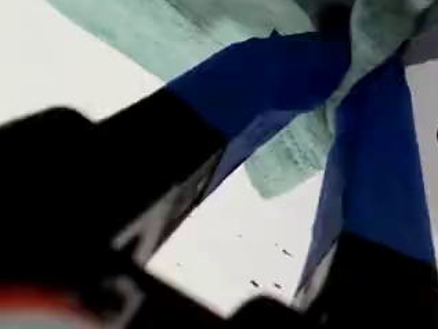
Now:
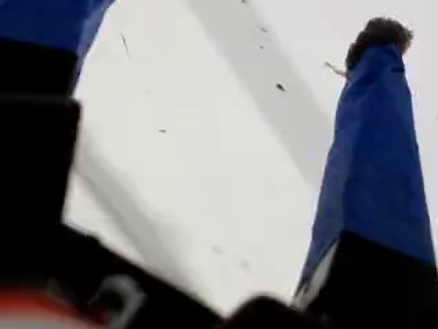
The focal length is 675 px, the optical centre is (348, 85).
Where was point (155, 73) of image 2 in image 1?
out of view
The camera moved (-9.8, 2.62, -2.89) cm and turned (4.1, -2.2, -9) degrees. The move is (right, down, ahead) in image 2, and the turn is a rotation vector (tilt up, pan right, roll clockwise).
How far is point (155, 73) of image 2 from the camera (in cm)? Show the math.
In image 1: out of view, so can't triangulate
Depth by eye: about 30.2 cm
